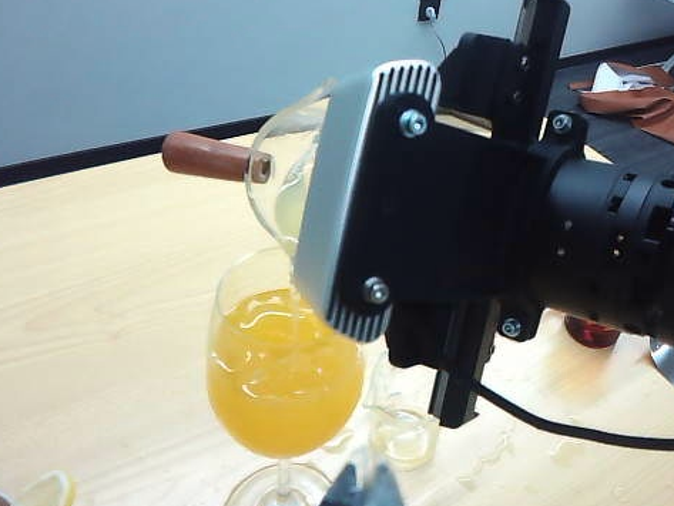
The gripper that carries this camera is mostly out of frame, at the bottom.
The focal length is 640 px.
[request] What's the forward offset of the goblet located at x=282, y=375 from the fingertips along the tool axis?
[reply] Projected onto the approach axis, the distance from the fingertips to the goblet located at x=282, y=375 comes to 15.5 cm.
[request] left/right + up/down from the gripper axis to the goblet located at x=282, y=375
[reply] To line the gripper up with the goblet located at x=282, y=375 in its own frame, it should move 5.5 cm to the left and 11.5 cm down.
